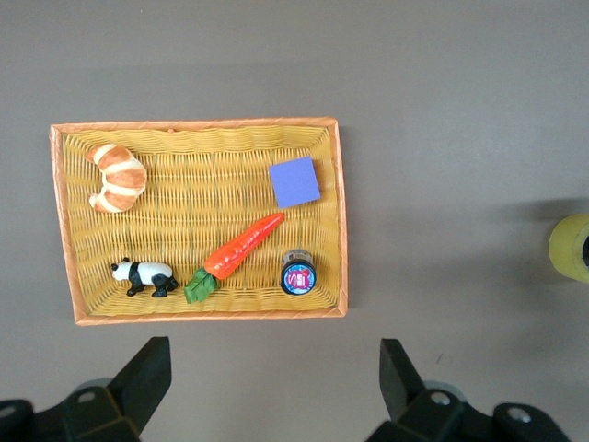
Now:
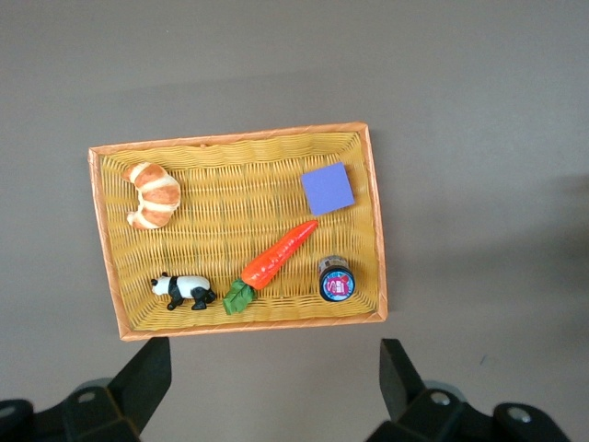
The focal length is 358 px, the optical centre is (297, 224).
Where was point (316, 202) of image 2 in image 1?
[282, 194]
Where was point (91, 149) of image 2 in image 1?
[53, 126]
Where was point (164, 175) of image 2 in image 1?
[130, 158]
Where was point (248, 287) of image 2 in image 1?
[210, 277]
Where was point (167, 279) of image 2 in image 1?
[128, 264]
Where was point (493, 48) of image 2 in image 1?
[465, 54]
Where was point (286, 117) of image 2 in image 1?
[259, 108]
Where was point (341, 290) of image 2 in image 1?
[302, 284]
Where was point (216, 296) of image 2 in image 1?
[178, 284]
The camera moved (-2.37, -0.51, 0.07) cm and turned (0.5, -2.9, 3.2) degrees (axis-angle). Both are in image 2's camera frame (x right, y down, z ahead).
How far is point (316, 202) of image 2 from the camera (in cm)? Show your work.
Match in image 1: (282, 194)
Lens distortion: small
Corrected for the turn = (282, 194) rotated by (-0.5, 2.9, -3.2) degrees = (299, 198)
Disparity in x = 299 - 316 = -17 px
Pixels from centre = 299 - 297 = 2 px
Depth = (focal length * move right - pixels from centre * move ahead) / disparity = (358 * (-2.37) - 2 * 0.07) / (-17) = (-848.46 - 0.14) / (-17) = -848.6 / (-17) = 49.9 cm
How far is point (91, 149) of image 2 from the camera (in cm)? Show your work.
Match in image 1: (53, 126)
Lens distortion: small
Corrected for the turn = (53, 126) rotated by (-0.5, 2.9, -3.2) degrees = (74, 145)
Disparity in x = 74 - 91 = -17 px
Pixels from centre = 74 - 297 = -223 px
Depth = (focal length * move right - pixels from centre * move ahead) / disparity = (358 * (-2.37) - (-223) * 0.07) / (-17) = (-848.46 - (-15.61)) / (-17) = -832.85 / (-17) = 49.0 cm
